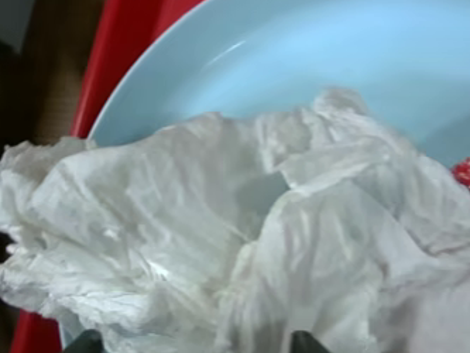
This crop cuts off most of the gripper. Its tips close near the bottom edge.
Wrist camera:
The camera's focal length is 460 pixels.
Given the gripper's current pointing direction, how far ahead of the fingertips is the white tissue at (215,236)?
19 mm
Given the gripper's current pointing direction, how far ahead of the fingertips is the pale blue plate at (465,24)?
70 mm
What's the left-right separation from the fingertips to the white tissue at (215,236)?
right: 4 mm
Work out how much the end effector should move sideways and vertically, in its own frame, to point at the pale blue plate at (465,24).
right: 79 mm and up: 58 mm
